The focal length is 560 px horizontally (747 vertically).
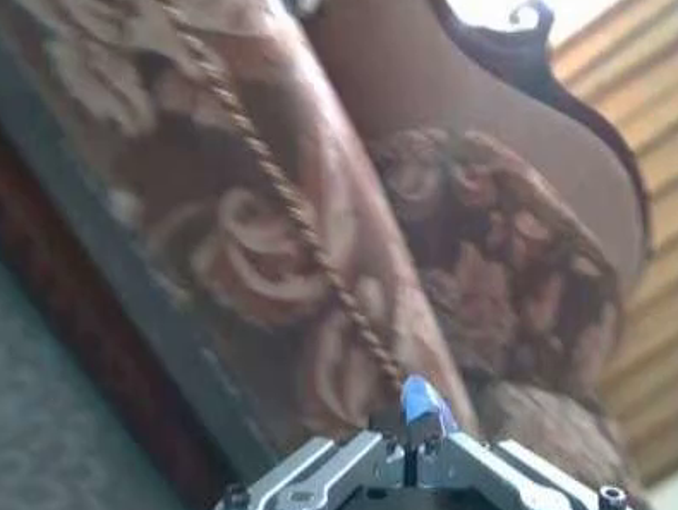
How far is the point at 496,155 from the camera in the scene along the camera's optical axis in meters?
1.330

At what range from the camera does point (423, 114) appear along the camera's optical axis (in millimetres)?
1467

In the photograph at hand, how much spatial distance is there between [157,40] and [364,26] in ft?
2.948

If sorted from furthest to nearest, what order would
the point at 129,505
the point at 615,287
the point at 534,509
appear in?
the point at 615,287
the point at 129,505
the point at 534,509

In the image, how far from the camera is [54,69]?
540mm

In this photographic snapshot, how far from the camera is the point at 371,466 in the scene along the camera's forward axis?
16.1cm

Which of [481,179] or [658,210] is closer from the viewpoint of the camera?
[481,179]

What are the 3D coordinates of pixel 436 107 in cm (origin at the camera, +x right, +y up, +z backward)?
(26.3, 29.9, -148.3)

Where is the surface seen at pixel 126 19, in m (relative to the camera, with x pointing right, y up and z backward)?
(-0.199, 0.166, -0.534)

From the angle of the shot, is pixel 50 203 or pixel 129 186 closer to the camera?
pixel 129 186

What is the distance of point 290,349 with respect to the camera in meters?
0.657

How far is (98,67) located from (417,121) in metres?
1.026

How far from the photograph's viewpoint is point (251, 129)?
58.7 cm

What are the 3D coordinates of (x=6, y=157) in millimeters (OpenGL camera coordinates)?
(-378, 84, -657)

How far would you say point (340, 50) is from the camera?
1.357 meters

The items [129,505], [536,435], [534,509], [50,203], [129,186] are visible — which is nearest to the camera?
[534,509]

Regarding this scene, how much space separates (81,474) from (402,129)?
869 mm

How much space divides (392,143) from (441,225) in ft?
0.605

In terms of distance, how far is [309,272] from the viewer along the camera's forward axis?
63.6cm

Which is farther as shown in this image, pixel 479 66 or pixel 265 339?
pixel 479 66

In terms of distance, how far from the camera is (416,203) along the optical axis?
1.264 m

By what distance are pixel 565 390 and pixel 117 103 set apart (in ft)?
4.468

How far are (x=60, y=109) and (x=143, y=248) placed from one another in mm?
129
